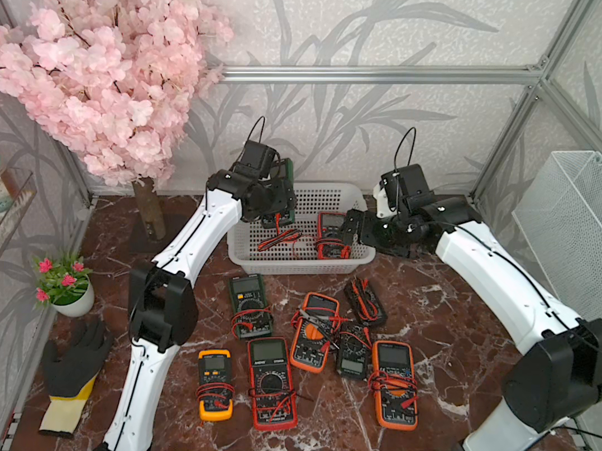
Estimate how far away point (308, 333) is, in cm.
90.2
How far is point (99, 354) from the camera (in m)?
0.893
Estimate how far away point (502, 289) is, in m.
0.502
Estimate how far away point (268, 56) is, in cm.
95.1
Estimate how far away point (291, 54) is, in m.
0.951
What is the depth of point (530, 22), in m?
0.893
